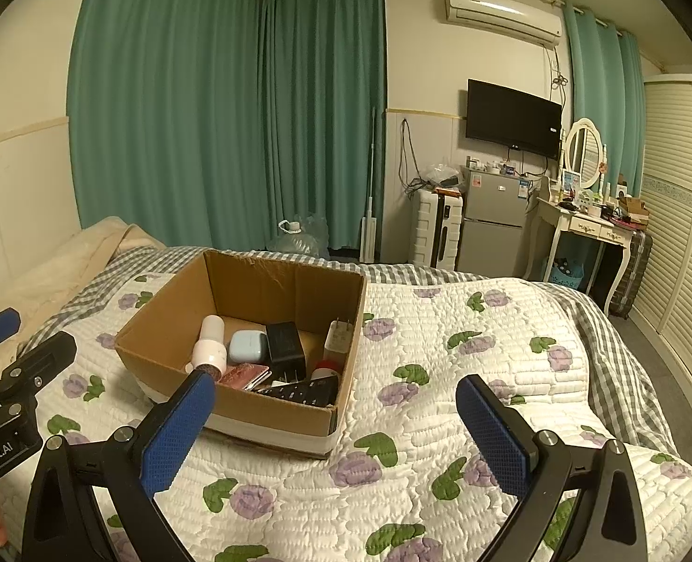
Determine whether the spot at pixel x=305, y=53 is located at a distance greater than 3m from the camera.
Nope.
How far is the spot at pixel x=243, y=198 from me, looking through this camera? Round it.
1.9m.
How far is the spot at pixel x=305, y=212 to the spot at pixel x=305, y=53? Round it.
1.3m.
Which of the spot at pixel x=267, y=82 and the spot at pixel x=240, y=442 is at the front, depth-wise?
The spot at pixel x=240, y=442.
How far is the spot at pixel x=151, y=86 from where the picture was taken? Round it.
0.9m.
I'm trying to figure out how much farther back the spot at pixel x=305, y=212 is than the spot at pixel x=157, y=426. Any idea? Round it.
2.2m.
